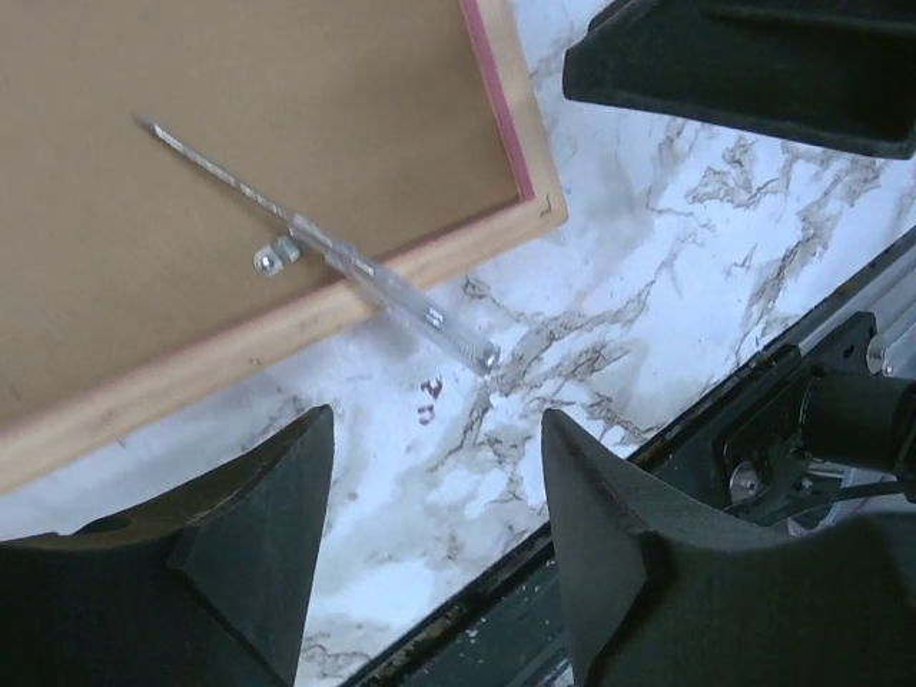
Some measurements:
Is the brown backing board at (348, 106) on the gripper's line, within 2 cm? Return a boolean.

false

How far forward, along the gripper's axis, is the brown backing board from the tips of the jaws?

11.0 cm

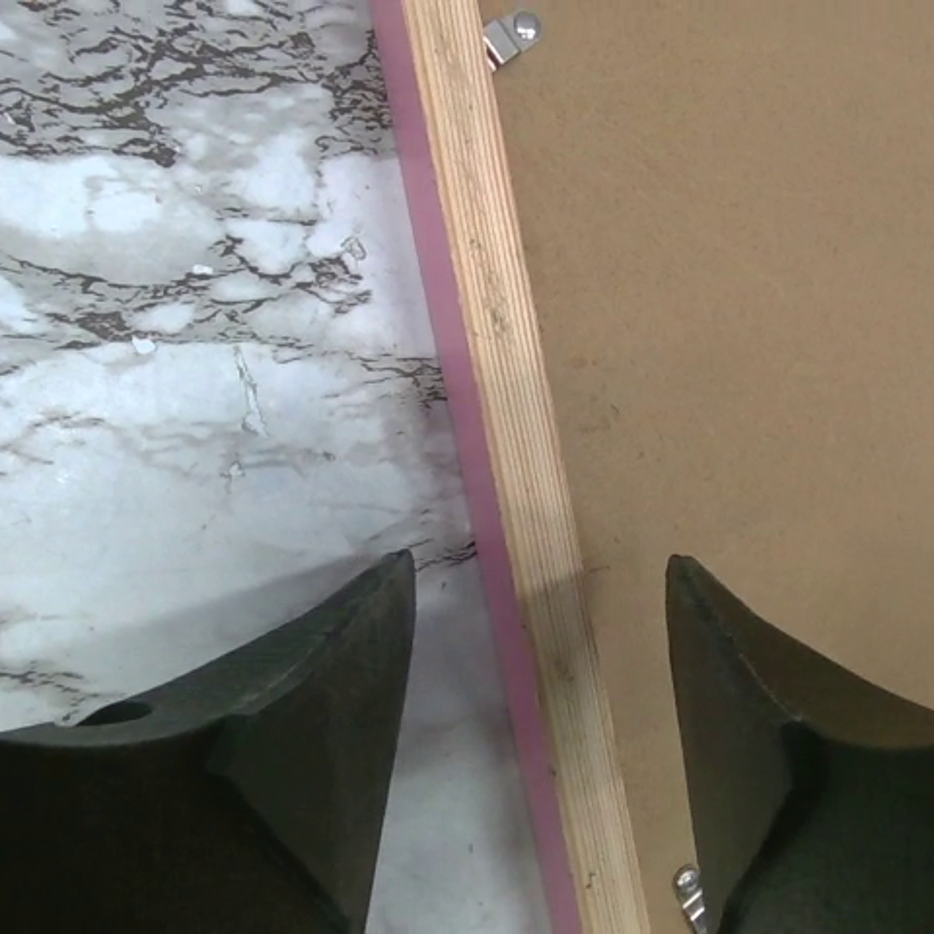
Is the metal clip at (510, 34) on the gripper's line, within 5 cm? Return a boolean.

false

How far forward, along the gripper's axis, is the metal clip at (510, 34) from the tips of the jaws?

9.4 cm

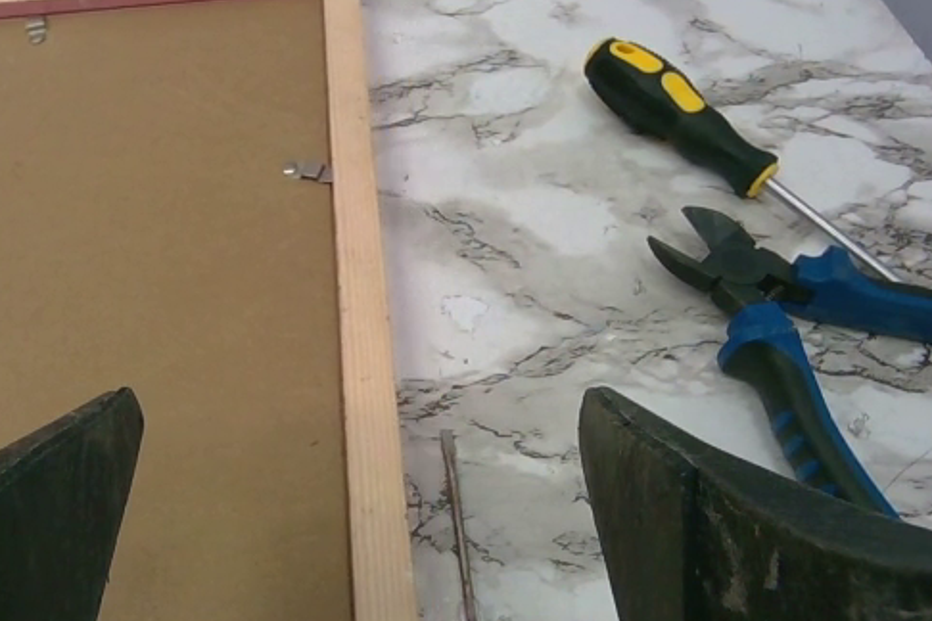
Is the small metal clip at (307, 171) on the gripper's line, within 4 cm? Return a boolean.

false

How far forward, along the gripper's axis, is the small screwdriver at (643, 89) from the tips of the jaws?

16.3 cm

